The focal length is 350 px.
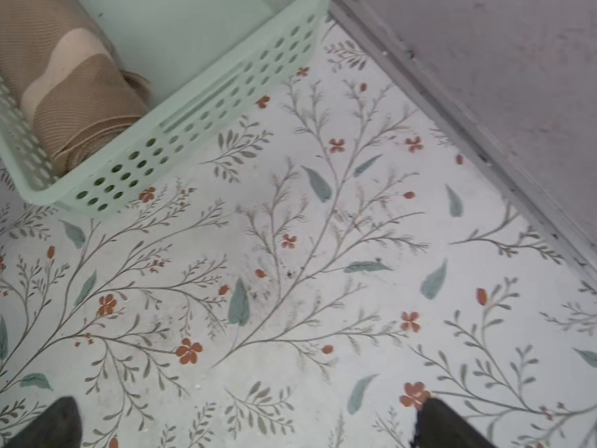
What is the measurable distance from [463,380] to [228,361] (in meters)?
0.164

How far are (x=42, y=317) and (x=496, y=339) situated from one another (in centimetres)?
34.3

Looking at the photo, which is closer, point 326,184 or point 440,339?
point 440,339

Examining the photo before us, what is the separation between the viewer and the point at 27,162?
213 mm

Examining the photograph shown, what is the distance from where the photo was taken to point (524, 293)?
27.3 centimetres

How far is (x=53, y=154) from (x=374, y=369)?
264 millimetres

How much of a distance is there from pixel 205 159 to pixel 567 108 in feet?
0.920

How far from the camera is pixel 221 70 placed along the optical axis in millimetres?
222

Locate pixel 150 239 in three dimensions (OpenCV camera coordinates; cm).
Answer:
(-12.4, 1.2, 27.3)

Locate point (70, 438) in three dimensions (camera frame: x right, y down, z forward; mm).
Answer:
(-60, 53, 83)

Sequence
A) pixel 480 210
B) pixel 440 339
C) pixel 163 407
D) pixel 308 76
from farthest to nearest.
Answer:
pixel 308 76
pixel 480 210
pixel 440 339
pixel 163 407

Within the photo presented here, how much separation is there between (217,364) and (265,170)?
149 millimetres

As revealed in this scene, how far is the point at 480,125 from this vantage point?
362 millimetres

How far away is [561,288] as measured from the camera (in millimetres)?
275

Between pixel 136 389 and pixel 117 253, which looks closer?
pixel 136 389

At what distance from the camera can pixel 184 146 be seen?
0.897 ft

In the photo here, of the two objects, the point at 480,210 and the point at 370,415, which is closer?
the point at 370,415

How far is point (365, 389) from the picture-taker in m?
0.252

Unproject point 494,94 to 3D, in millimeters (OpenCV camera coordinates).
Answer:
(169, -106, 333)

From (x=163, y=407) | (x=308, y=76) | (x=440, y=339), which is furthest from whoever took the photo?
(x=308, y=76)

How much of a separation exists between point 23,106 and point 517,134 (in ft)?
1.380

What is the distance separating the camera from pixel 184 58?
317 millimetres

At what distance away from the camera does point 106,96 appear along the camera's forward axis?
0.228 metres
